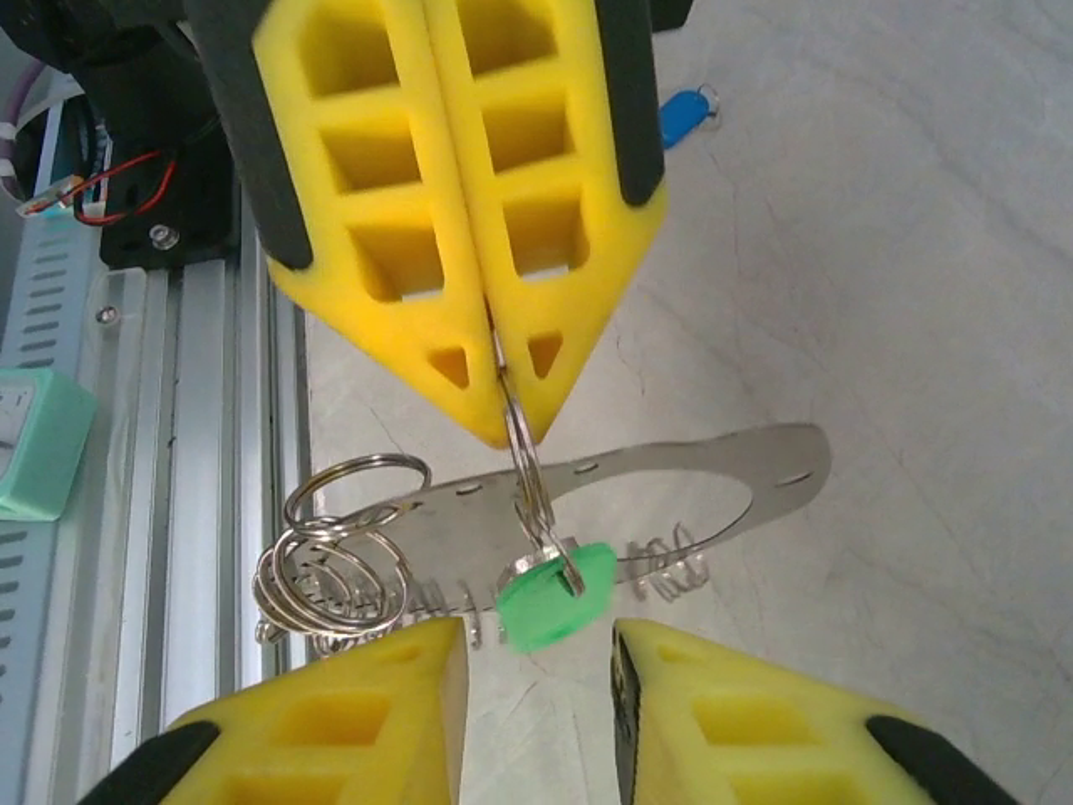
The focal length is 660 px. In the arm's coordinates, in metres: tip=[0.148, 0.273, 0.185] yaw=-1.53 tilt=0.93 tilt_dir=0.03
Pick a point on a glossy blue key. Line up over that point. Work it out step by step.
Glossy blue key: pixel (681, 116)
Spot straight below the gripper: (534, 706)
Error right in the picture ≈ 0.084 m
Error up in the picture ≈ 0.301 m
Picture right, in the arm's axes = (cos(yaw), sin(yaw)) = (cos(-1.53), sin(-1.53)) = (0.041, -0.999)
Picture up, in the arm's axes = (-sin(yaw), cos(yaw)) = (0.999, 0.041)
Move = error right × picture right + error up × picture up = 0.084 × (0.041, -0.999) + 0.301 × (0.999, 0.041) = (0.304, -0.072) m
New position = tip + move = (0.148, 0.273) + (0.304, -0.072) = (0.452, 0.201) m
Distance to move = √(0.304² + (-0.072)²) = 0.312 m
Lined up before moving (within 0.02 m)? 0.312 ≥ 0.02, so no
